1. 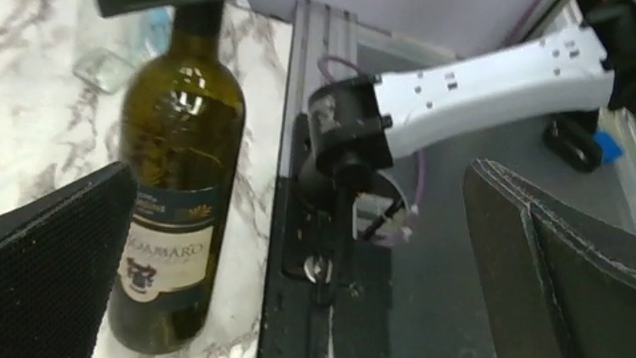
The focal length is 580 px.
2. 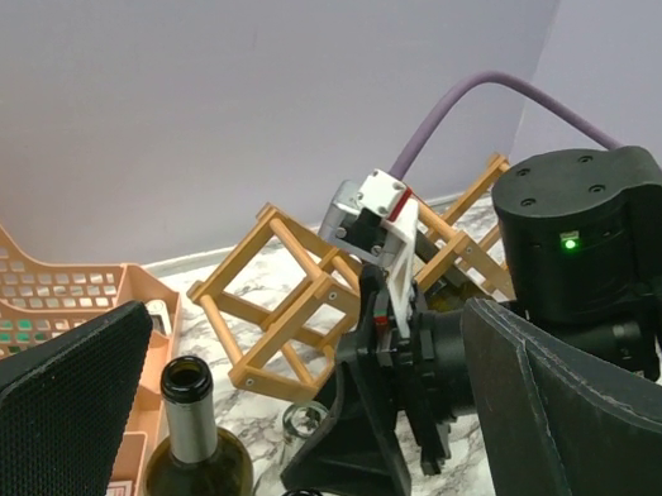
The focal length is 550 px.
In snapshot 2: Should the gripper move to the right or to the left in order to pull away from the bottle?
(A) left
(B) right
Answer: (B)
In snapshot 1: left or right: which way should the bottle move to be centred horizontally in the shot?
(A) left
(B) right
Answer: (B)
